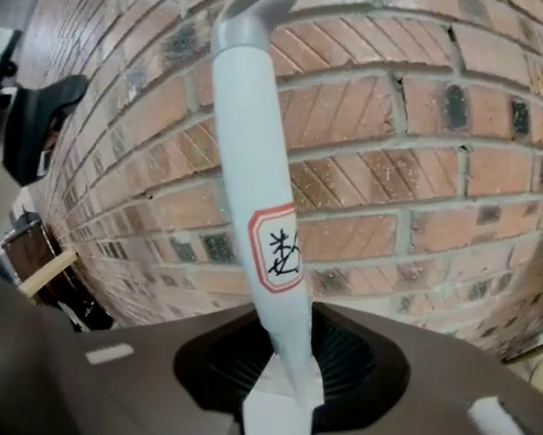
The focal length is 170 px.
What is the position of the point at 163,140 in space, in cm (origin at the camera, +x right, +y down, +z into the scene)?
(-12.6, -8.8, 17.0)

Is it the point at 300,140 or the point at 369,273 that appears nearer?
the point at 300,140

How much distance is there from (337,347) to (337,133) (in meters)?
0.15

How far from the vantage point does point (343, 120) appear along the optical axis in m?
0.12

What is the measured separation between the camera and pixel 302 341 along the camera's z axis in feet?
0.27

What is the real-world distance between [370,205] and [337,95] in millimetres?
98

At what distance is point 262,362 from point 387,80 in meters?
0.22

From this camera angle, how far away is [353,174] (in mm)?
129

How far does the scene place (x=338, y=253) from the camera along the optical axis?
6.39 inches

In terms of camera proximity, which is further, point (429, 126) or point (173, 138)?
point (173, 138)

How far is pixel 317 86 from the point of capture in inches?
4.33

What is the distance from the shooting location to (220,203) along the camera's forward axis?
18.0cm

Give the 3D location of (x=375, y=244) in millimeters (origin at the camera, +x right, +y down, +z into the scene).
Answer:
(103, 27, 146)

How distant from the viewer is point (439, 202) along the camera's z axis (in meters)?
0.11

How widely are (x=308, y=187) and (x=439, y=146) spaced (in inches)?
4.86

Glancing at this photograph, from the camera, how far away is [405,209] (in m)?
0.12

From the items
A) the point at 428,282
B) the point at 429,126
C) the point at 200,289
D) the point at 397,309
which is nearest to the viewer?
the point at 429,126

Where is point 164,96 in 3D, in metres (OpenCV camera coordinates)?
(-0.120, -0.132, 0.148)

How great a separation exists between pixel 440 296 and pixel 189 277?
0.38m

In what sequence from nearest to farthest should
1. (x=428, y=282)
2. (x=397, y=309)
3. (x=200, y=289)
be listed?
(x=428, y=282)
(x=397, y=309)
(x=200, y=289)

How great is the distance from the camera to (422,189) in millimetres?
112

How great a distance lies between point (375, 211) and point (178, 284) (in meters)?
0.34

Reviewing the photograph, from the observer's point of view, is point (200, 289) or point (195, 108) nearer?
point (195, 108)
